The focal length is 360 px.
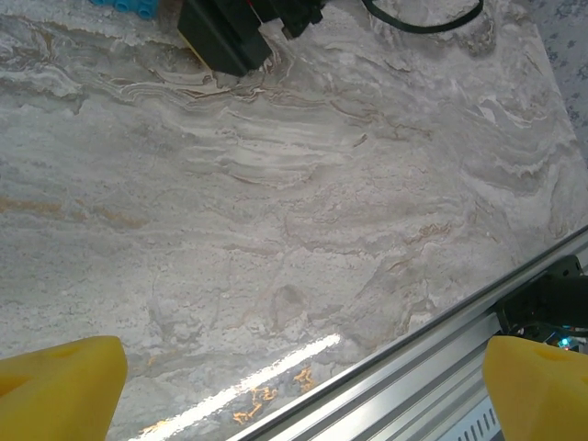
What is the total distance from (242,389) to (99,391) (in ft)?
0.665

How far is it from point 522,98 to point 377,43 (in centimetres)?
28.3

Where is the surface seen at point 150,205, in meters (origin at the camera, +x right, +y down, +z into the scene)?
(-0.107, -0.011, 0.260)

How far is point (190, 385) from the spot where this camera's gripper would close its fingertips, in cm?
19.3

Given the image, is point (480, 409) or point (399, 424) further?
point (480, 409)

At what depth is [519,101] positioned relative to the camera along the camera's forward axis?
534 millimetres

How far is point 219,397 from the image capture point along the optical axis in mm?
258

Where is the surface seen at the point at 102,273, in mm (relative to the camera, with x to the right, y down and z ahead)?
(-130, 35, 238)

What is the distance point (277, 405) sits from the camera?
0.910 feet

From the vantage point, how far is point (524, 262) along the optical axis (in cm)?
46.5

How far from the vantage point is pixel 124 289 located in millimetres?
242

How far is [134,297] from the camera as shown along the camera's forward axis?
24.4cm

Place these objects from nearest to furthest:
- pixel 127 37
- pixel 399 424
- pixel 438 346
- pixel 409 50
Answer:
pixel 127 37 → pixel 399 424 → pixel 438 346 → pixel 409 50

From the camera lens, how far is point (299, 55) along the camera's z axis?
351mm

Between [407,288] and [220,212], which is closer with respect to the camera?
[220,212]

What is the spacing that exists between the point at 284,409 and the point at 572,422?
0.249 metres

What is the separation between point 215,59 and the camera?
261mm

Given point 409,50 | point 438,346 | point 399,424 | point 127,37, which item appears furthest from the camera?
point 409,50

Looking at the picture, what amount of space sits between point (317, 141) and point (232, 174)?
0.093 meters

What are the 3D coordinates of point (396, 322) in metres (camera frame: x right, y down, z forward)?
(0.095, 0.098, 0.348)

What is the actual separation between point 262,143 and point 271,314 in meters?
0.145

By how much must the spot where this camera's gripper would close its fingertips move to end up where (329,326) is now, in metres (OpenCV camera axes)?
(0.025, 0.056, 0.219)

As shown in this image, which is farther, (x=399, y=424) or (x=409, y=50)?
(x=409, y=50)

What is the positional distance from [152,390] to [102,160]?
0.161m

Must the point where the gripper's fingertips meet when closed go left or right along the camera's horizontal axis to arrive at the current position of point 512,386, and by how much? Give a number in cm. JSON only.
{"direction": "right", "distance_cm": 4.8}

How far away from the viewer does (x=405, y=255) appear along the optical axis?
368mm

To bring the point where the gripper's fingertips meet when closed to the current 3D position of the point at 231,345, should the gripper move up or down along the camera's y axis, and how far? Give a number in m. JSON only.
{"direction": "down", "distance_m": 0.058}
